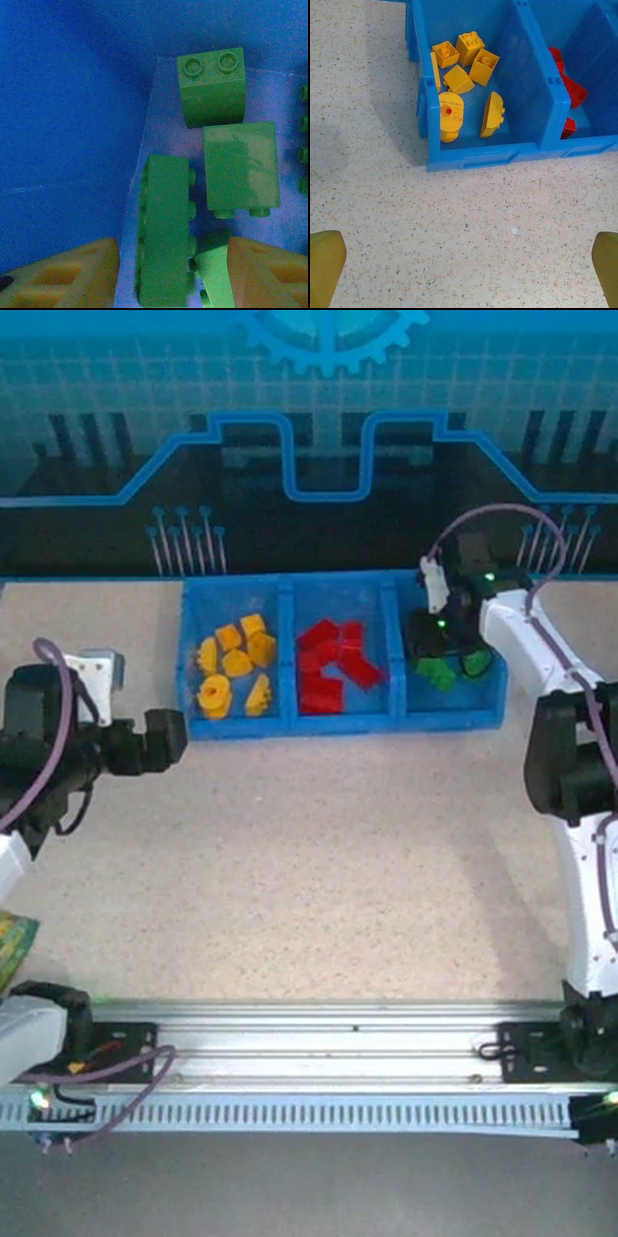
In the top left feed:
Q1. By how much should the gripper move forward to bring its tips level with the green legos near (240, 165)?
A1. 30 millimetres more.

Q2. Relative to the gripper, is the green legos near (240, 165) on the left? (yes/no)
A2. no

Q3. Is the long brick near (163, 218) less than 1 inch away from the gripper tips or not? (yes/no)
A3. yes

